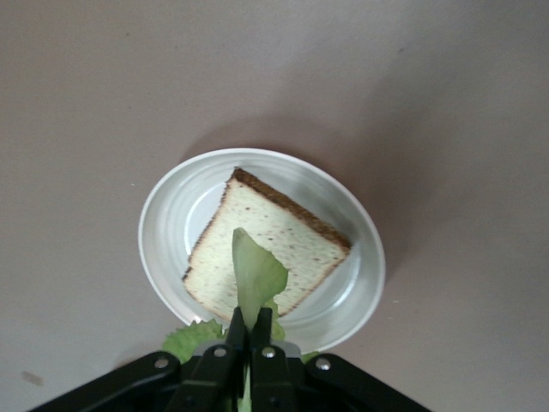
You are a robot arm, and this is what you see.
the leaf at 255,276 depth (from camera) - 167mm
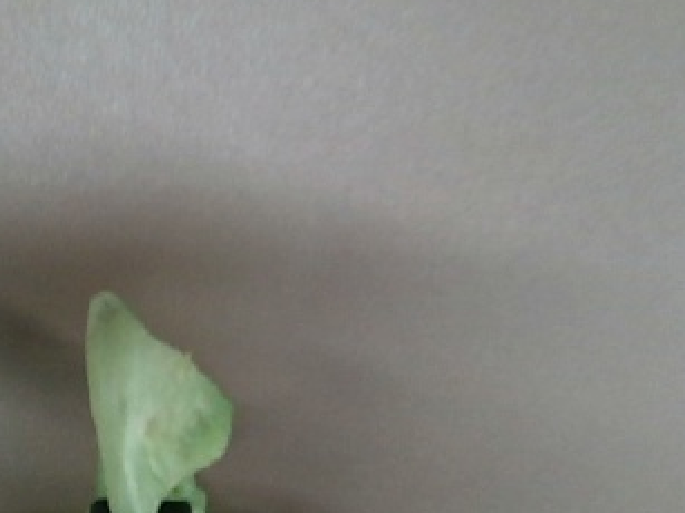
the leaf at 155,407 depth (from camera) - 148mm
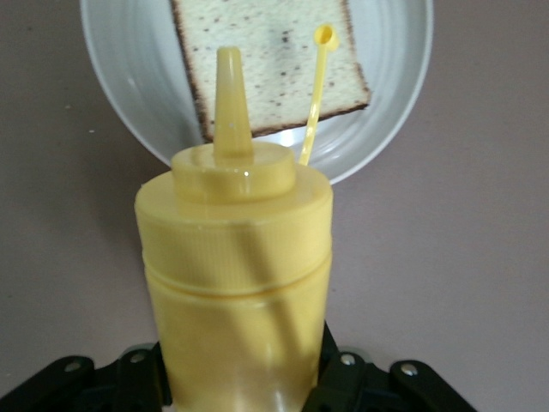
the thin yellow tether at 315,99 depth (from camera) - 207mm
